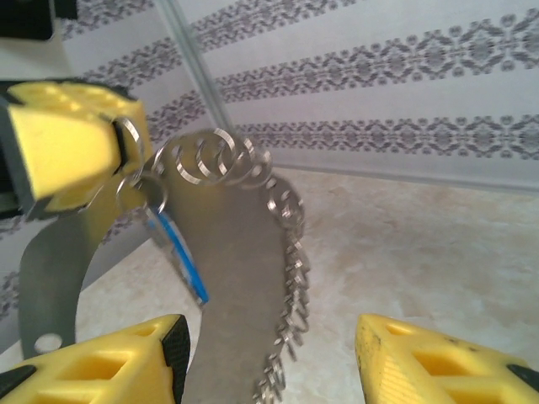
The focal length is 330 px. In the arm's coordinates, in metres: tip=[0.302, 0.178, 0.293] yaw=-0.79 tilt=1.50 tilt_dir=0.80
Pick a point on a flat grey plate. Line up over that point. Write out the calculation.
Flat grey plate: at (226, 278)
Going straight down, the gripper lands: below the image
Gap right in the image ≈ -0.024 m
Gap up in the image ≈ 0.045 m
Image right, in the arm's axes = (cos(yaw), sin(yaw)) = (cos(-0.79), sin(-0.79)) = (0.704, -0.710)
Image up, in the arm's axes = (-sin(yaw), cos(yaw)) = (0.710, 0.704)
Move = gap right × image right + gap up × image up = -0.024 × (0.704, -0.710) + 0.045 × (0.710, 0.704) = (0.015, 0.049) m
New position = tip + move = (0.302, 0.178) + (0.015, 0.049) = (0.317, 0.227) m
Length of the move = √(0.015² + 0.049²) = 0.051 m
Lined up before the move (within 0.02 m)? 0.051 ≥ 0.02, so no
